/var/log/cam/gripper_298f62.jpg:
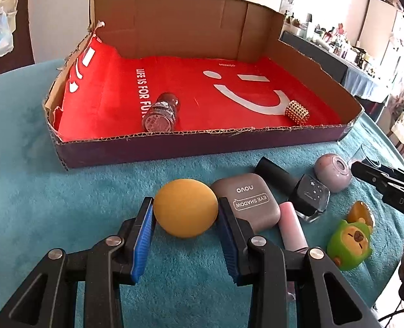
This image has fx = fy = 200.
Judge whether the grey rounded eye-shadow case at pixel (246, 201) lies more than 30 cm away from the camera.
No

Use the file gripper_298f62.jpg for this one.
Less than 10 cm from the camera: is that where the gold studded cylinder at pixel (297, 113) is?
No

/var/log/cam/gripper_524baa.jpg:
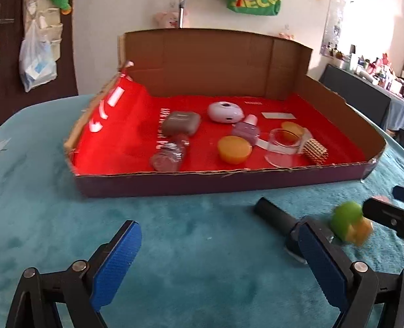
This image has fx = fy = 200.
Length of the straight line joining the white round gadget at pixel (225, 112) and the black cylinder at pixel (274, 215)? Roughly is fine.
18 cm

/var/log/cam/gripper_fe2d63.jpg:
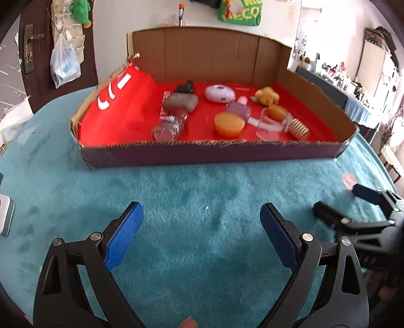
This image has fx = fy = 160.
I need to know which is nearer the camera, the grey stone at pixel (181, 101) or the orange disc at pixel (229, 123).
The orange disc

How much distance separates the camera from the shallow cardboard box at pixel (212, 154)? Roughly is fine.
14 cm

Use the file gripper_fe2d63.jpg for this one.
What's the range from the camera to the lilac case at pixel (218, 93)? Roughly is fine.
24 cm

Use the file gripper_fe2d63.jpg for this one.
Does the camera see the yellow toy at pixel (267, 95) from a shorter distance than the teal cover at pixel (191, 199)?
No

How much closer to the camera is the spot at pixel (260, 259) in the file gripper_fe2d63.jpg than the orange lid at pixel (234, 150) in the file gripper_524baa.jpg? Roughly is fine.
12 cm

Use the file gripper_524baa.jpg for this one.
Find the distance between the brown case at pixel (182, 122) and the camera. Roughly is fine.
26 cm

